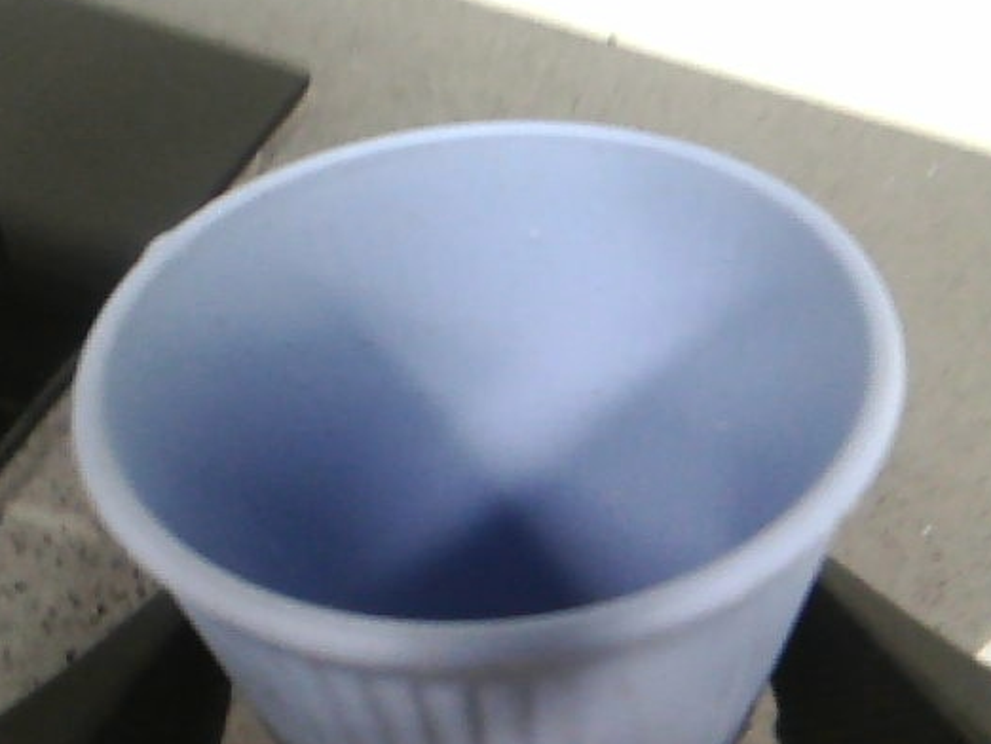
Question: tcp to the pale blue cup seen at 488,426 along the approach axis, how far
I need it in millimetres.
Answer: 22

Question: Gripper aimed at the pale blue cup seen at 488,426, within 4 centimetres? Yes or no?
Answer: yes

